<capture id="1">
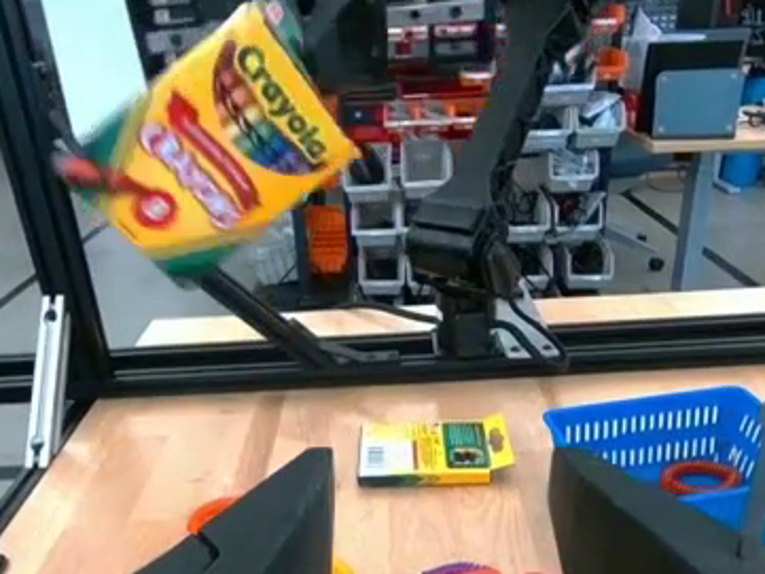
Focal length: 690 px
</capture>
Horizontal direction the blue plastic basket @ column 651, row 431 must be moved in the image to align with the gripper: left.
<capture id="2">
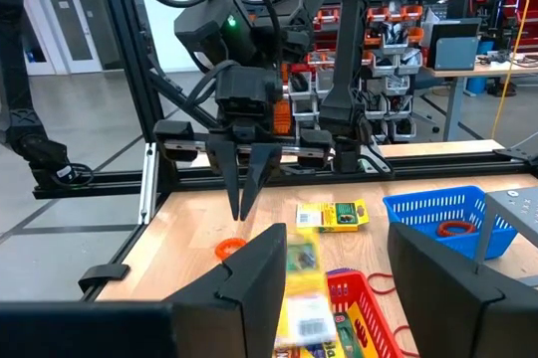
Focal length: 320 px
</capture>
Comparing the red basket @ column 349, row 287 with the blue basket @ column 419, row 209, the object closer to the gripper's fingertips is the red basket.
